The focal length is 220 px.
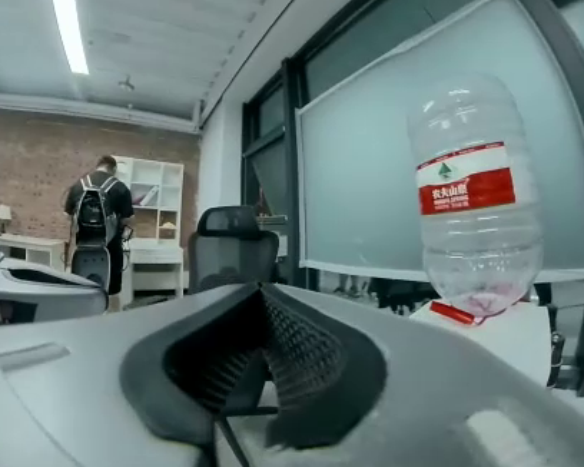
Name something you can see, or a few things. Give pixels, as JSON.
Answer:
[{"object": "bottle", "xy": [473, 199]}]

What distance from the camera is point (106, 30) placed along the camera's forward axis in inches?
37.86

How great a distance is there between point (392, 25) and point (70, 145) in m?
3.714

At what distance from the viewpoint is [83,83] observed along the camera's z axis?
153.0 centimetres

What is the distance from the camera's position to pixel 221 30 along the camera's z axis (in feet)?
4.368

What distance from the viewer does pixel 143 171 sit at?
2311 mm

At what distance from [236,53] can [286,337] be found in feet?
7.847

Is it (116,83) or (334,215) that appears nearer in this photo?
(334,215)

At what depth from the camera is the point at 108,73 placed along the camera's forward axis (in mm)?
1513

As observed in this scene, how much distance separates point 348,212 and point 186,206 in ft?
7.987

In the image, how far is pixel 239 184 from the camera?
2.277 metres

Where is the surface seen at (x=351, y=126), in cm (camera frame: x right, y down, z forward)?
(38.3, -63.6, 121.2)

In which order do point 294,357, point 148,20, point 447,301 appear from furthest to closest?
point 148,20 → point 447,301 → point 294,357

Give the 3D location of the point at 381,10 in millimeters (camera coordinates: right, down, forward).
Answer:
(660, -1383, 910)

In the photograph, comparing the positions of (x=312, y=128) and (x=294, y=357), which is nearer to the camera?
(x=294, y=357)

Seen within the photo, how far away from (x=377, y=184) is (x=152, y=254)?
7.929 ft

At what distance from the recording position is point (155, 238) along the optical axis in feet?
8.473

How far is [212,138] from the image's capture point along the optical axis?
2416mm
